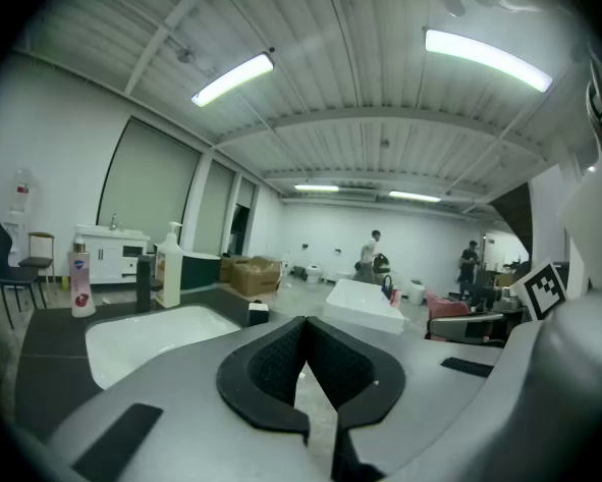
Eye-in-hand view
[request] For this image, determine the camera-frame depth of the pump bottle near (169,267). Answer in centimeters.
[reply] 43.1 centimeters.
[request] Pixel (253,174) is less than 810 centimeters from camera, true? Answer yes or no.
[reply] Yes.
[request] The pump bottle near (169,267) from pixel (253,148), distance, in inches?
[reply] 131.5 inches.
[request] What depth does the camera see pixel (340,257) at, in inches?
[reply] 184.4 inches.
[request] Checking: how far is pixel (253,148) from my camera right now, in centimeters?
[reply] 297.2 centimeters.
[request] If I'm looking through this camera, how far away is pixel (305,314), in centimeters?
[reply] 226.5 centimeters.
